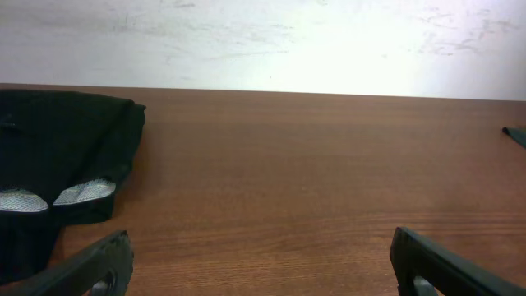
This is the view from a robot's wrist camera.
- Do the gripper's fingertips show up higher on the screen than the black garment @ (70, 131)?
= No
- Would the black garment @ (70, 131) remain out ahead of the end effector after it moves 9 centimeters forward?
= Yes
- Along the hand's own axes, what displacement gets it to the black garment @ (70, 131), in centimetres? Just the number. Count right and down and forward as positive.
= (-23.2, 5.0, 22.2)
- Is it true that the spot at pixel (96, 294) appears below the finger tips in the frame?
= Yes
